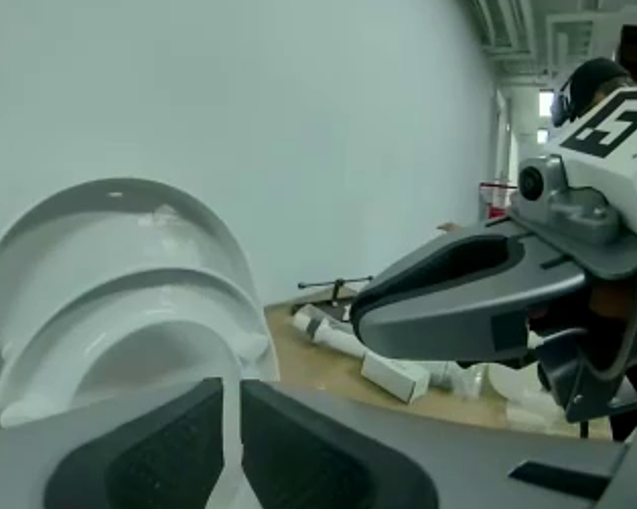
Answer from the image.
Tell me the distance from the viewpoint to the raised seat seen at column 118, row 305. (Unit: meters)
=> Around 0.225 metres.
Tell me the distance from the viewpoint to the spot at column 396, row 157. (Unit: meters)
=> Around 1.210 metres.
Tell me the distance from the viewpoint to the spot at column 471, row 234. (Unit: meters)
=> Around 0.187 metres.
